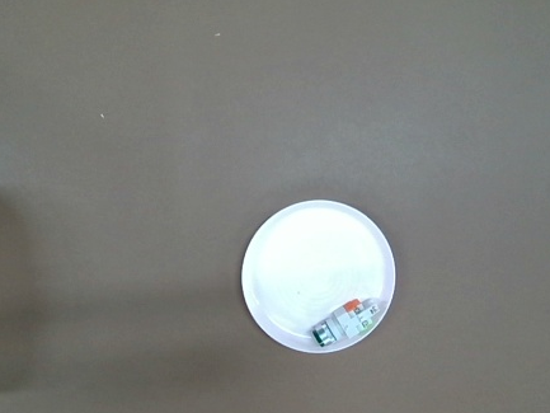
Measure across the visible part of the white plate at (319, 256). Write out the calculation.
True span: about 18.4 cm
Edges: (264, 330), (372, 222)
Span in pixels = sqrt((372 - 264)^2 + (330 - 222)^2) = 153 px
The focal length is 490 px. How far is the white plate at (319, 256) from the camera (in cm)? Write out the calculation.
Distance = focal length * true span / span in pixels = 490 * 18.4 / 153 = 58.9 cm
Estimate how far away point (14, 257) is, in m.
0.600
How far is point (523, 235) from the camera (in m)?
0.609
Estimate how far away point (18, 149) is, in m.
0.588
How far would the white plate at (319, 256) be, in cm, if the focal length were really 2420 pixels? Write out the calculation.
Distance = focal length * true span / span in pixels = 2420 * 18.4 / 153 = 291.0 cm
